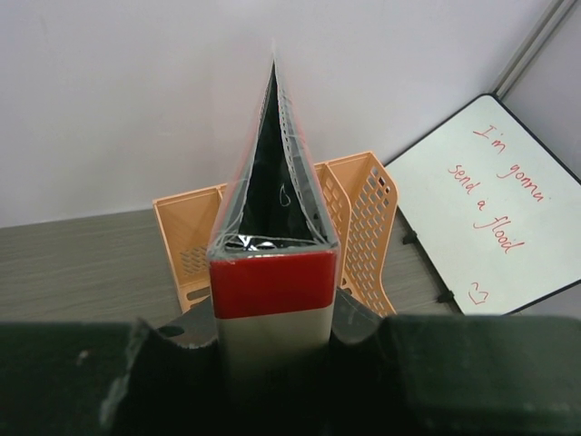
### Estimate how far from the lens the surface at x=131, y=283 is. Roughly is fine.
65 centimeters

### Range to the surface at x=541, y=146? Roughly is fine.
67 centimeters

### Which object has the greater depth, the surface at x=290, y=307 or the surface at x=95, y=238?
The surface at x=95, y=238

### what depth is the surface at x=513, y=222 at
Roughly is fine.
67 centimeters

